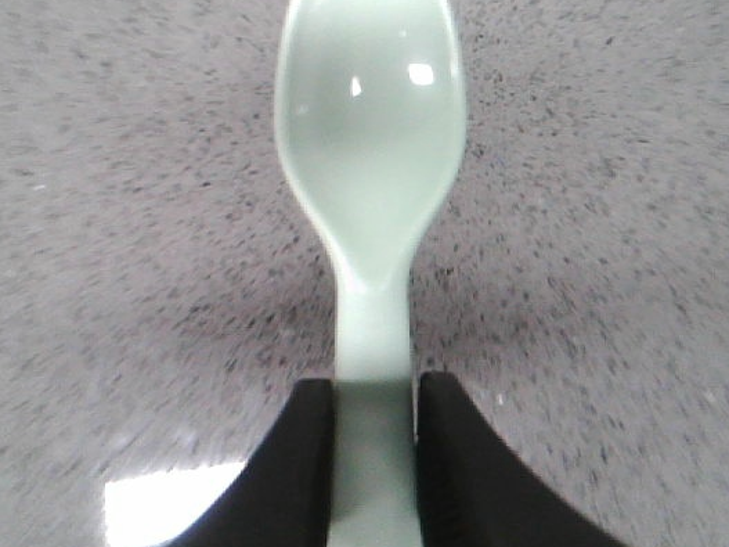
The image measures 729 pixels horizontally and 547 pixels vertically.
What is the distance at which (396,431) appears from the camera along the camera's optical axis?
11.2 centimetres

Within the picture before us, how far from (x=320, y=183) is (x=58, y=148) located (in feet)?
0.610

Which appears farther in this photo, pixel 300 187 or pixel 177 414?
pixel 177 414

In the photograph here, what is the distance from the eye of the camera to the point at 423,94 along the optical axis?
0.379ft

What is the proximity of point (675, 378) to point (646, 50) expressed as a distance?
0.129 meters

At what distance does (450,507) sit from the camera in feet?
0.284

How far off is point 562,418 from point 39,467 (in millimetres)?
194

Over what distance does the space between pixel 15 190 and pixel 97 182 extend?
0.030 m

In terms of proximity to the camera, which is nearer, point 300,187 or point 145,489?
point 300,187

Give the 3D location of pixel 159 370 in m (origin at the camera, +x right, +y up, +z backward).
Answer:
(-0.076, -0.036, -0.259)

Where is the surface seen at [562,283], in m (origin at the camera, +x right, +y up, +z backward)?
(0.076, -0.004, -0.264)

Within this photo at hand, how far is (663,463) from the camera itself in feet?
0.857

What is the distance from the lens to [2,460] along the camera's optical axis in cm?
25.6

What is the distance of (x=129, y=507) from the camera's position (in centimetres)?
25.6

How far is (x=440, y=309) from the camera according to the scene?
263mm

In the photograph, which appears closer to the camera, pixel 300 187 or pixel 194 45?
pixel 300 187

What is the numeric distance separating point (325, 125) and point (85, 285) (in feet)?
0.584

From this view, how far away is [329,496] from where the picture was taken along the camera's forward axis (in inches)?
4.07

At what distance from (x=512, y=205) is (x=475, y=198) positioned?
1.5 cm

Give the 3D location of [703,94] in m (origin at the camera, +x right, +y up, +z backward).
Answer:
(0.134, 0.071, -0.270)

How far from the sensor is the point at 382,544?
0.344 ft
